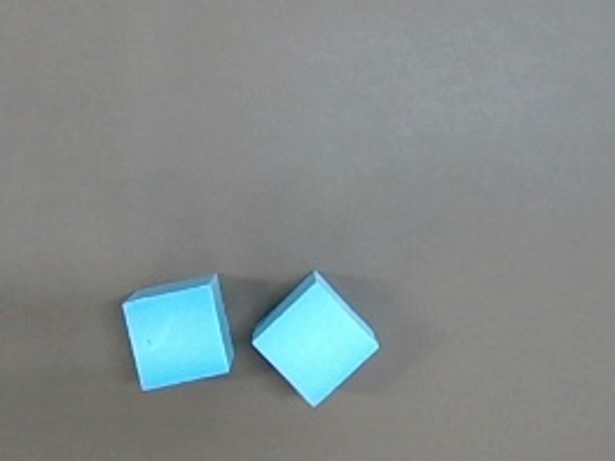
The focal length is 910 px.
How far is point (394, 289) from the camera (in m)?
0.651
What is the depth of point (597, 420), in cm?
65.3
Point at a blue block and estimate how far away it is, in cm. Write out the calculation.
Location: (312, 338)
Opposite edges: (282, 304), (349, 375)
Apparent span = √((349 - 282)² + (375 - 304)²) = 98 px
Physical span ≈ 6.5 cm
Distance from the camera = focal length · physical span / apparent span = 910 · 6.5 / 98 = 60.4 cm
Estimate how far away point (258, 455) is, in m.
0.655
